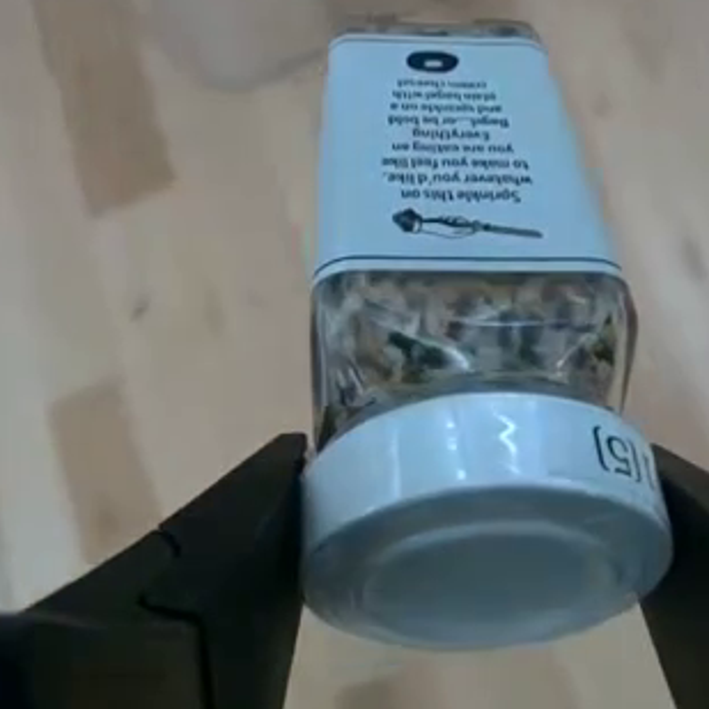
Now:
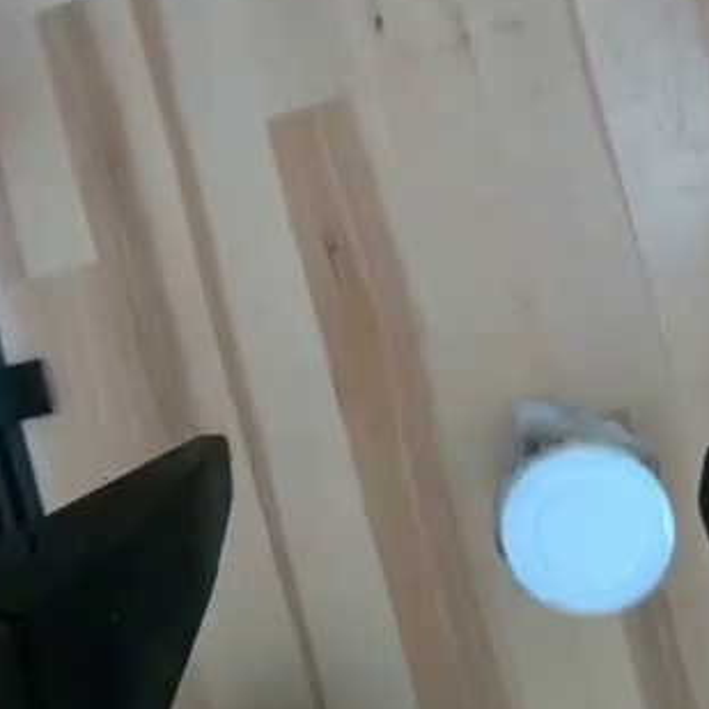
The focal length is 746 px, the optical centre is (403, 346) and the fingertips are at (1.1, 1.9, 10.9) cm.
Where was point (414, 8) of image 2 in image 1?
[171, 295]
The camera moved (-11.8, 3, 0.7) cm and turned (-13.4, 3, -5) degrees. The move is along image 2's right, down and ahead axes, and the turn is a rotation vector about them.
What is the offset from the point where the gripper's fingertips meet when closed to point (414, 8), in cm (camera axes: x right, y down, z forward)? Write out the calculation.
Same point in image 1: (171, 295)
Lens distortion: small
With the camera's turn undone = (171, 295) rotated by (13.4, -3, 5) degrees = (128, 87)
Shift in x = 128 - 414 = -286 px
Pixels from centre = 128 - 403 = -275 px
Depth = (focal length × move right - pixels from centre × move ahead) / shift = (746 × (-11.8) - (-275) × 0.7) / (-286) = (-8802.8 - (-192.5)) / (-286) = -8610.3 / (-286) = 30.1 cm
Right of the camera ≈ 0.4 cm
Down from the camera ≈ -13.8 cm
From the fingertips = (right, down, depth) - fingertips = (0.4, -13.8, 30.1) - (1.1, 1.9, 10.9) = (-0.7, -15.7, 19.2) cm
Between the fingers? no
